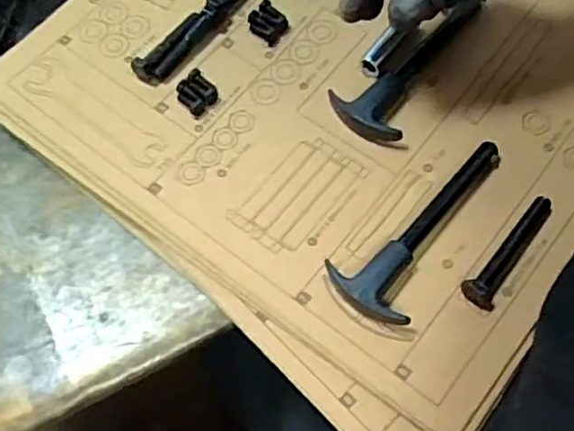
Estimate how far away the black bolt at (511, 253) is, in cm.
35.5
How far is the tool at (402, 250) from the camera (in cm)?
36.2
